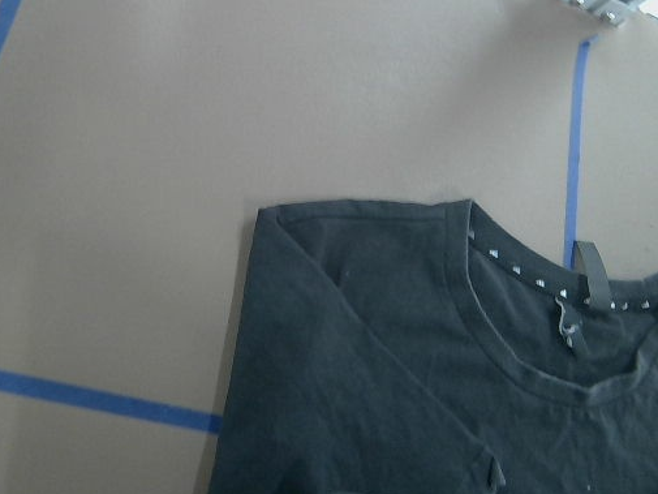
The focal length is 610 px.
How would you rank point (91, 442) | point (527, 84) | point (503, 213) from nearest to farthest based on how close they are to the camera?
1. point (91, 442)
2. point (503, 213)
3. point (527, 84)

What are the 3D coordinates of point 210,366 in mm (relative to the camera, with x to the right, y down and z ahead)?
(-66, 67, 336)

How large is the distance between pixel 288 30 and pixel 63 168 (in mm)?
174

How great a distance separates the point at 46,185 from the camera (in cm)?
32.5

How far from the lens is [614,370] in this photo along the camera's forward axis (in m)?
0.429

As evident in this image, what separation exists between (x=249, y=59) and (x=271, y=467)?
249 millimetres

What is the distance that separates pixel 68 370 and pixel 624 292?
0.379 meters

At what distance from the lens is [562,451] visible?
0.400 m

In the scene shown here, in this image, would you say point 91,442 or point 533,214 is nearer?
point 91,442

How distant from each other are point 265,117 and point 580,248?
24.7 centimetres

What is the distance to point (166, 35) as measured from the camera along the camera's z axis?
1.218 ft

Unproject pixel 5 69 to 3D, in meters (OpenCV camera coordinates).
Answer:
(-0.181, -0.099, 0.331)

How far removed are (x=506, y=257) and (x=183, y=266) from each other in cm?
21.9

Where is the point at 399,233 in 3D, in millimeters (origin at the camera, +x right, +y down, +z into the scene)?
(45, -8, 393)

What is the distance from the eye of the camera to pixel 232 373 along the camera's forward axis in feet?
1.095

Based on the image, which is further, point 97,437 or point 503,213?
point 503,213

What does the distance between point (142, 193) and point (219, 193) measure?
0.146 feet

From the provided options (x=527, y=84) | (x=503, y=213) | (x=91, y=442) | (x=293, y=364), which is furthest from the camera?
(x=527, y=84)

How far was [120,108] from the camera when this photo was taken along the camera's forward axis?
350 millimetres

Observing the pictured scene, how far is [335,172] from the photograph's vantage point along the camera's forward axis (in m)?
0.393

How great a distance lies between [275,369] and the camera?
13.45 inches

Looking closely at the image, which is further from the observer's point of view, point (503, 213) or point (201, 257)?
point (503, 213)

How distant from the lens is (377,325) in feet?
1.226
